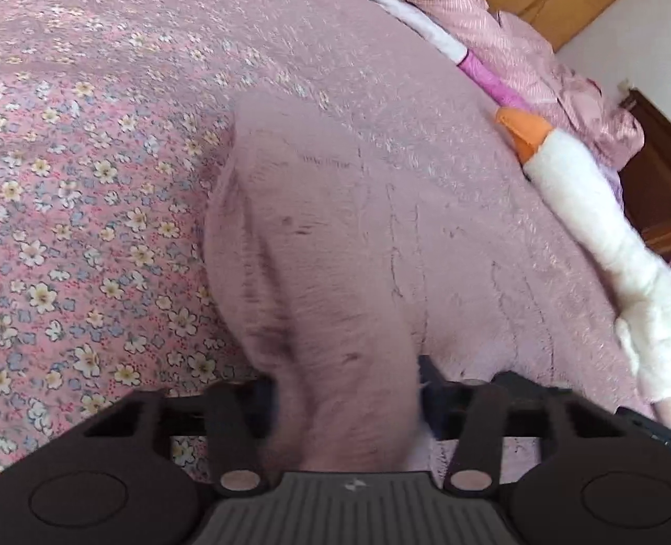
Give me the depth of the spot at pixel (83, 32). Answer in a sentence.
Its depth is about 178 mm.
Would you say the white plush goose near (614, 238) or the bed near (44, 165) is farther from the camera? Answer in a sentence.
The white plush goose is the more distant one.
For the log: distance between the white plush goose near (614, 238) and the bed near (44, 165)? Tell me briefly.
About 723 mm, straight-line.
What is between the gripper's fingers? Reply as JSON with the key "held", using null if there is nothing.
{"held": "pink cloth"}
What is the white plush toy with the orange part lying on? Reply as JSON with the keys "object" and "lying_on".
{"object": "white plush toy", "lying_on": "flowered sheet"}
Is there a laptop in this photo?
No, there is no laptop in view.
